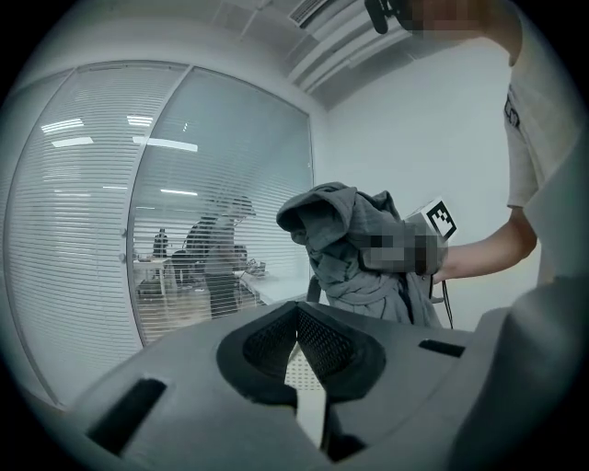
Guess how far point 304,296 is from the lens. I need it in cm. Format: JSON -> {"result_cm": 95.4}
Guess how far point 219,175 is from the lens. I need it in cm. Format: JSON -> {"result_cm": 64.1}
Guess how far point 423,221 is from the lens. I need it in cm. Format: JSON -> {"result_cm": 15.6}
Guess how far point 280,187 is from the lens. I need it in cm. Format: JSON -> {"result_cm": 86.2}
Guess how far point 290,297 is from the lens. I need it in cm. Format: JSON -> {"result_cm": 88.5}
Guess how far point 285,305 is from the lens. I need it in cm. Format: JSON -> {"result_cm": 9.7}
